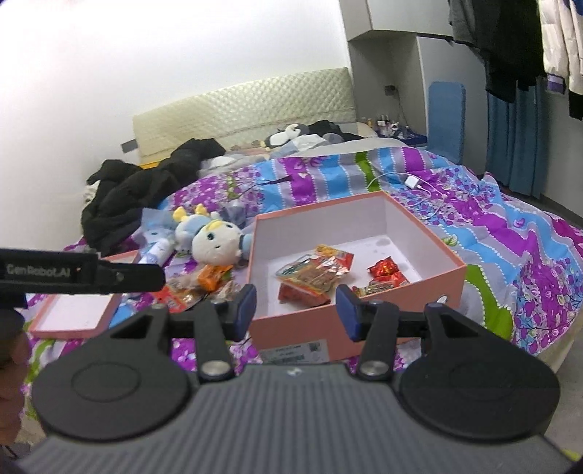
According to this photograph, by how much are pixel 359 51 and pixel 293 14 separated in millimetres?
643

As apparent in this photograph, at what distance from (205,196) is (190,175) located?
0.29m

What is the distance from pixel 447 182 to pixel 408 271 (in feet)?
1.61

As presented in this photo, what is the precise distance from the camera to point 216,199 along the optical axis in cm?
84.5

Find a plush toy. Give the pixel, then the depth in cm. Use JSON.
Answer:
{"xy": [215, 243], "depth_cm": 60.4}

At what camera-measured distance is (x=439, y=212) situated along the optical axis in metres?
0.68

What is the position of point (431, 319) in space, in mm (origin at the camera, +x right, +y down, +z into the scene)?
(44, 31, 77)

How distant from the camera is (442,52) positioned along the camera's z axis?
1.53 meters

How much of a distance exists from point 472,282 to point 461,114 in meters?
1.48

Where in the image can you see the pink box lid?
(69,315)

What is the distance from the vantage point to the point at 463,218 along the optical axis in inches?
24.80

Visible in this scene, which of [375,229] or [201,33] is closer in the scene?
[375,229]

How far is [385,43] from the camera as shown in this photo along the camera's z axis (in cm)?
184.9

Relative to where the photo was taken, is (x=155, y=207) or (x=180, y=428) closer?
(x=180, y=428)

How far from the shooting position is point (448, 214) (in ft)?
2.15

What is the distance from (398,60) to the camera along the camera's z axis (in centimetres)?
183.2

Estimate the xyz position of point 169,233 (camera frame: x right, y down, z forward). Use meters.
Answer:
(-0.380, 0.024, 0.748)

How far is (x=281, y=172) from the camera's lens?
3.023 feet

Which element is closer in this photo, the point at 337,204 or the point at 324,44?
the point at 337,204
